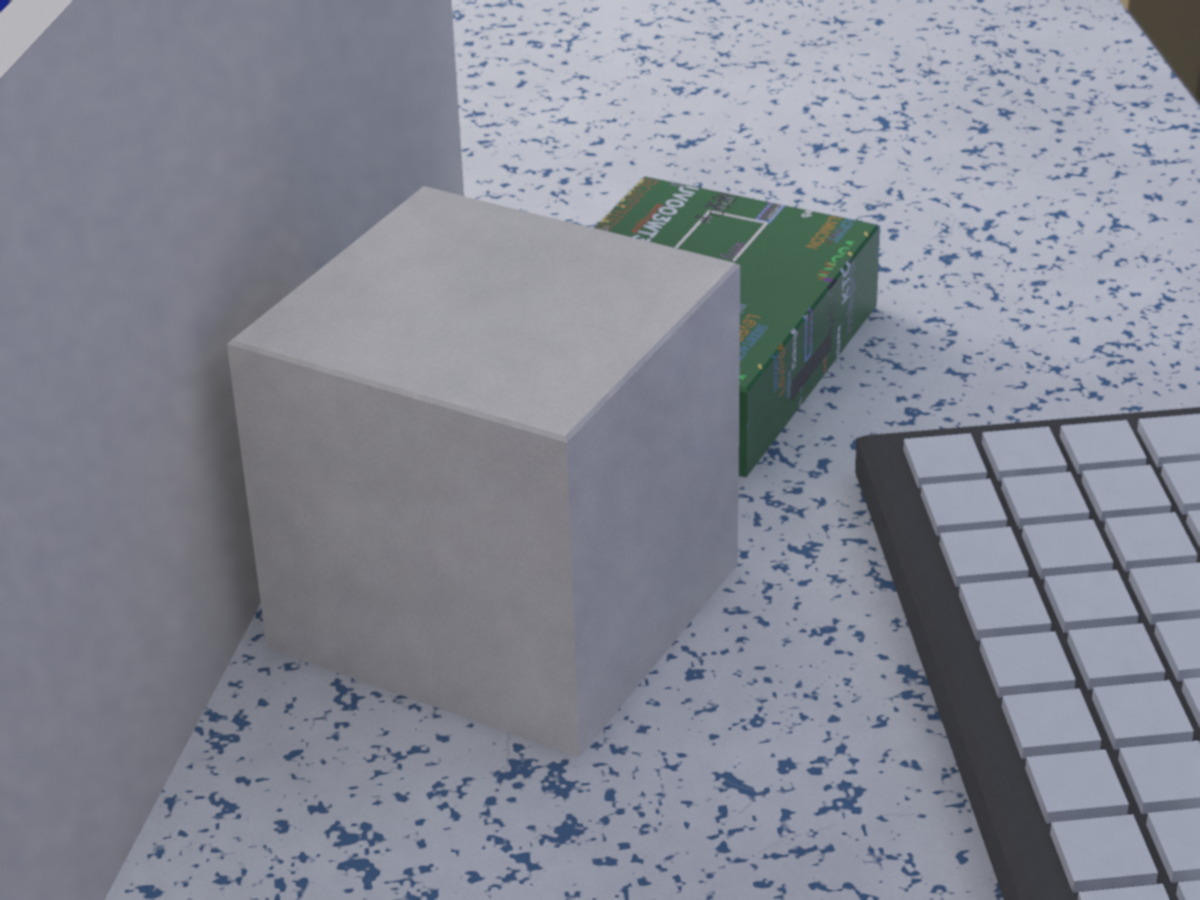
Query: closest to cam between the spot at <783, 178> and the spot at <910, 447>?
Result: the spot at <910, 447>
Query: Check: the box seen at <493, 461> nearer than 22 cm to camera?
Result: no
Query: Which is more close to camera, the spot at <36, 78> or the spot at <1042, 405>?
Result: the spot at <36, 78>
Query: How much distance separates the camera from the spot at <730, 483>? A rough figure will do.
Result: 55 cm
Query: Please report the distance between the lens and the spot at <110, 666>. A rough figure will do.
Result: 48 cm
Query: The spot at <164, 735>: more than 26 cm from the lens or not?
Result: yes
